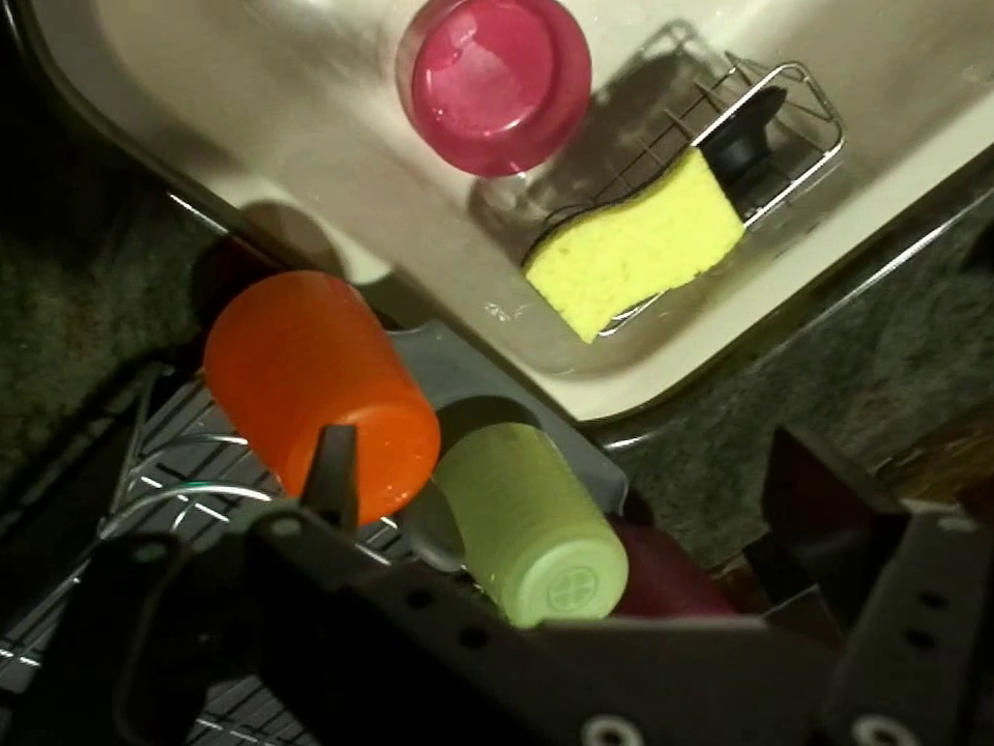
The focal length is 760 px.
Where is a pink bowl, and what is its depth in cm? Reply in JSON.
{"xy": [495, 53], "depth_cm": 52.0}
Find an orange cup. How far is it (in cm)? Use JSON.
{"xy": [307, 371], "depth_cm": 26.2}
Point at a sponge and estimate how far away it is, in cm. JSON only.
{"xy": [623, 252], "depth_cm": 44.0}
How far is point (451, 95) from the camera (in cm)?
52.9
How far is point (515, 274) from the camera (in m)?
0.54
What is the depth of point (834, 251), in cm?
42.7
